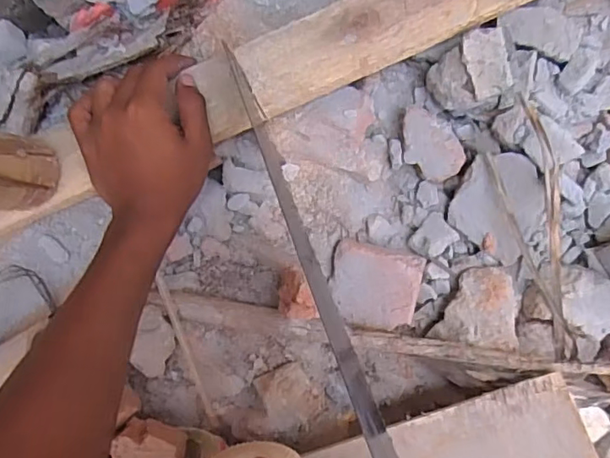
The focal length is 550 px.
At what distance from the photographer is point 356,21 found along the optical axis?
0.430 metres

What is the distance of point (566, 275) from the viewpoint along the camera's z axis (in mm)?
476

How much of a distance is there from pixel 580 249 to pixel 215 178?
0.330m

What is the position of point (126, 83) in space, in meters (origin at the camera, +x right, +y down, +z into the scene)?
(-0.135, -0.110, 0.419)

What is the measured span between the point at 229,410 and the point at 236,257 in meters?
0.141

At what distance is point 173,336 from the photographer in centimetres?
50.7

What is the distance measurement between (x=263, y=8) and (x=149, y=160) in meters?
0.173

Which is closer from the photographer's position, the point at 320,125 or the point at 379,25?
the point at 379,25

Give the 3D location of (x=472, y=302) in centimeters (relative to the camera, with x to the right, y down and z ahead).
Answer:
(14.5, 6.4, 48.0)

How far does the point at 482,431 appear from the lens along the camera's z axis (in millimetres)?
442

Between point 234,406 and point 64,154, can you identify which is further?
point 234,406

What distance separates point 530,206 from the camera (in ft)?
1.579

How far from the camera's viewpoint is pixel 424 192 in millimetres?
512

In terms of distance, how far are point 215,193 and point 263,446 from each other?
0.222m

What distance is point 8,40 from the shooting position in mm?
493

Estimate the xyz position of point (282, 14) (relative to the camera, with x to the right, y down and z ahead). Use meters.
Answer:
(-0.019, -0.182, 0.471)

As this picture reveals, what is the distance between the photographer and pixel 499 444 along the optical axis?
439mm

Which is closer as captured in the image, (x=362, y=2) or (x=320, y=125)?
(x=362, y=2)

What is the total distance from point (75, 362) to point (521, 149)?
15.41 inches

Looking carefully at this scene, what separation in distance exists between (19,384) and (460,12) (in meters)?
0.398

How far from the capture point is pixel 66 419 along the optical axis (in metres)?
0.312
